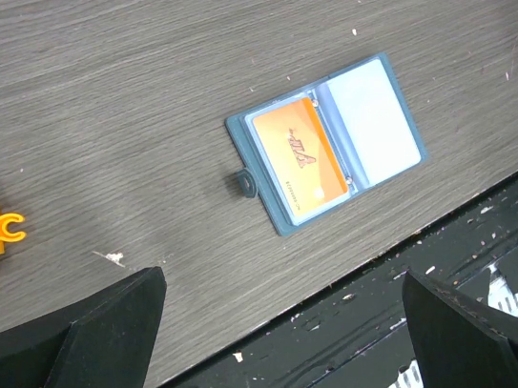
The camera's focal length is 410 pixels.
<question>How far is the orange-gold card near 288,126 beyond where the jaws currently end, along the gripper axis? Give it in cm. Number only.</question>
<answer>19.0</answer>
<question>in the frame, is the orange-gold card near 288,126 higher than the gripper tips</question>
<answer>yes</answer>
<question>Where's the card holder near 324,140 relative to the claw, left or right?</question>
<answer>right</answer>
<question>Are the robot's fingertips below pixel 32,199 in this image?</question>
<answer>yes</answer>
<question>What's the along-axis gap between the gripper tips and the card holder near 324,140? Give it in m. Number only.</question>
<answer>0.190</answer>
